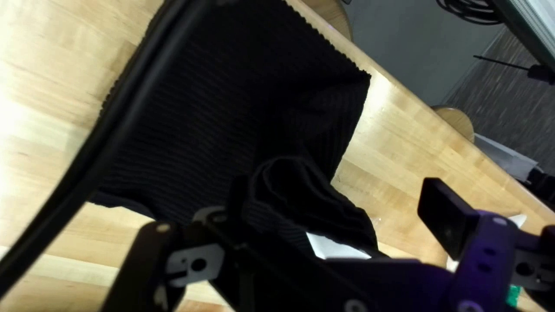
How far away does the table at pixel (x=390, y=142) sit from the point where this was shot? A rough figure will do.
Somewhere near 37 centimetres.
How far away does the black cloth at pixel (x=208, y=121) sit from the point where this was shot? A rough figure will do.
Somewhere near 27 centimetres.
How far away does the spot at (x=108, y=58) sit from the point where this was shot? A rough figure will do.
Somewhere near 24 centimetres.
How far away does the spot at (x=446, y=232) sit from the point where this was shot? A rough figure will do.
Somewhere near 14 centimetres.
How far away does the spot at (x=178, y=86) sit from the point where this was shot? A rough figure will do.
Somewhere near 24 centimetres.
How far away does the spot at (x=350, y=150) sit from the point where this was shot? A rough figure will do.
Somewhere near 36 centimetres.
